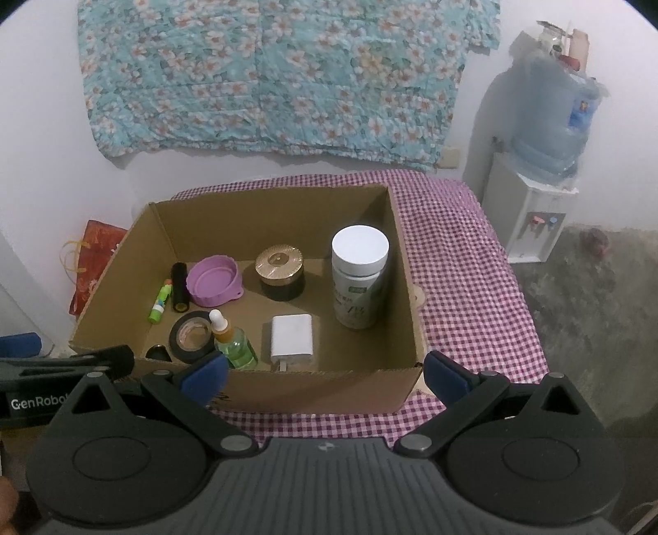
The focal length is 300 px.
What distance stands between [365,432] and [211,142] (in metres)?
0.957

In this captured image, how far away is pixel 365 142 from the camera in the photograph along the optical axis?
0.905m

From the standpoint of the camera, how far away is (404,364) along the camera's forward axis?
21.8 cm

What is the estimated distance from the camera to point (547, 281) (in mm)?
941

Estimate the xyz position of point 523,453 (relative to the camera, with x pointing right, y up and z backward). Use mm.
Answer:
(39, -35, -45)

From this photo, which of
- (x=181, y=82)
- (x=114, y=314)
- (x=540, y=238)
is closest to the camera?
(x=114, y=314)

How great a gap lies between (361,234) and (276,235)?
0.139m

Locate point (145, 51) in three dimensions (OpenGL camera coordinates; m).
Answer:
(-0.547, 0.685, -0.611)

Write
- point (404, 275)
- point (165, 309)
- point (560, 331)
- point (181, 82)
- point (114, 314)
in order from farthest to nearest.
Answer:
point (560, 331) > point (181, 82) > point (165, 309) > point (114, 314) > point (404, 275)

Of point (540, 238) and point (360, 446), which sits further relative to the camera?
point (540, 238)

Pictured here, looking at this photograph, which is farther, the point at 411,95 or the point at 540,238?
the point at 540,238

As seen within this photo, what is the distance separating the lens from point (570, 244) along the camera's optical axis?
106.4cm

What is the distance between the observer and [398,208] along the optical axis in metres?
0.459

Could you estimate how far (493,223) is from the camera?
98.9cm

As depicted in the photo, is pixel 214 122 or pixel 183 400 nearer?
pixel 183 400

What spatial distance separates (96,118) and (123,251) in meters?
0.876

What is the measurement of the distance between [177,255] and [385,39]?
2.557 ft

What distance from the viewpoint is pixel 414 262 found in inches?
15.29

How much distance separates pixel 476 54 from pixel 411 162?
0.444m

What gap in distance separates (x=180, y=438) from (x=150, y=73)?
3.435 ft

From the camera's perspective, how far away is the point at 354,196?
0.326m

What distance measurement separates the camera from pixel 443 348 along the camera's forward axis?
30.2cm

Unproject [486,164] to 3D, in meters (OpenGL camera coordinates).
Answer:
(0.579, 0.416, -0.958)
